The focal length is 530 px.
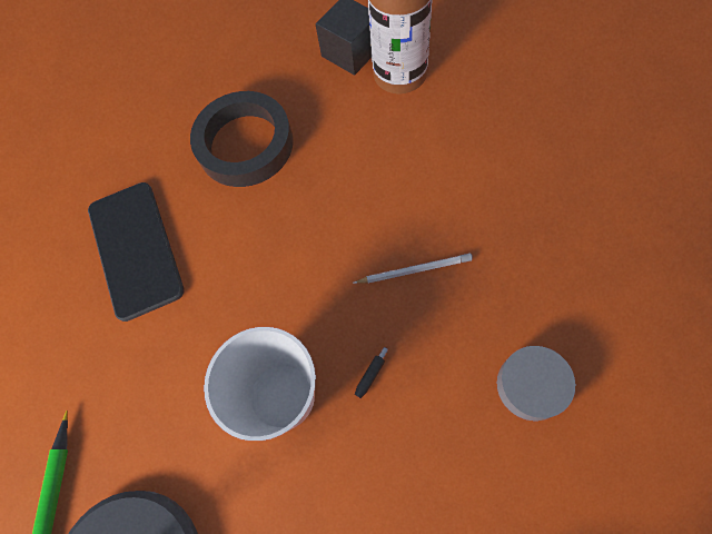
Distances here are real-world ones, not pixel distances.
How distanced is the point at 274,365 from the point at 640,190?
39.4 centimetres

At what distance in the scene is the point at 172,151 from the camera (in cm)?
58.3

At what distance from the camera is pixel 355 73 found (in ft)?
1.968

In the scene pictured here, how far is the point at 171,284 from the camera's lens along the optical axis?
51.5 cm

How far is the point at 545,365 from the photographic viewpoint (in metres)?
0.442

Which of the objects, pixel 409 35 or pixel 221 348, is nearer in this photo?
pixel 221 348

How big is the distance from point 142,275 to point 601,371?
43.8 cm

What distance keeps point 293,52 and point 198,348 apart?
1.182ft

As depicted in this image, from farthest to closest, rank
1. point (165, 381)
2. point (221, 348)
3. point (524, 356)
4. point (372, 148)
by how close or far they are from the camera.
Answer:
point (372, 148), point (165, 381), point (524, 356), point (221, 348)

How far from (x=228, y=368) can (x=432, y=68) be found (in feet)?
1.308

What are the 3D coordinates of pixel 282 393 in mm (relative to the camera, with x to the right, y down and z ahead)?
(-66, 113, 472)

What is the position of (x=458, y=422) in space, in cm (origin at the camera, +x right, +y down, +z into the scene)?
(8.9, 13.4, 45.5)

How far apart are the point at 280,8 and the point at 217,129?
0.188 metres

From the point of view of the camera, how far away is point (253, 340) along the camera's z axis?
0.428m

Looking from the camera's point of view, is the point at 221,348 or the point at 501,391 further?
the point at 501,391

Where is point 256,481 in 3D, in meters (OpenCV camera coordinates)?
(-0.085, 0.183, 0.450)

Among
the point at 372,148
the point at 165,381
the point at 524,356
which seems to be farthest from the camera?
the point at 372,148

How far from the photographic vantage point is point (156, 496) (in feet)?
1.439

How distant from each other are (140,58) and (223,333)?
0.369 meters

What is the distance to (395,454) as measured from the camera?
0.449 metres

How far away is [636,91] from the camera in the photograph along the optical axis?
56.3cm

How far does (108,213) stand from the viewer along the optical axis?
551 millimetres

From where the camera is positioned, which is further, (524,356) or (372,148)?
(372,148)
